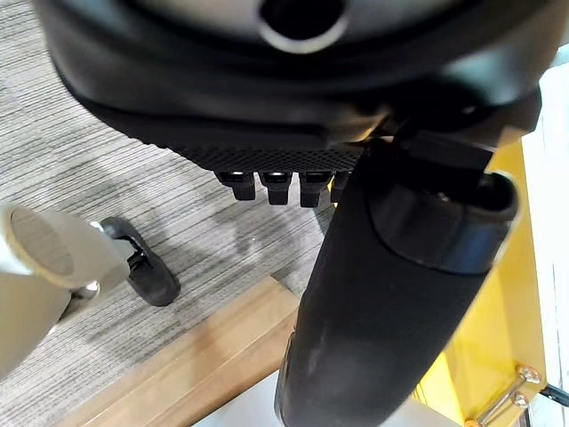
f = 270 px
which is nearer, the spot at (366, 358) or the spot at (108, 405)
A) the spot at (108, 405)
B) the spot at (366, 358)
Answer: B
From this vantage point, how far off is the spot at (414, 141)?
A) 5.4 cm
B) 3.6 cm
Answer: A
what is distance of the spot at (331, 269) to the camera
A) 3.0 cm
B) 0.7 cm
C) 6.5 cm
D) 1.4 cm
Answer: C
In this picture, how far from the camera is the spot at (276, 326)?
A) 83.8 cm
B) 23.7 cm
C) 44.6 cm
Answer: C
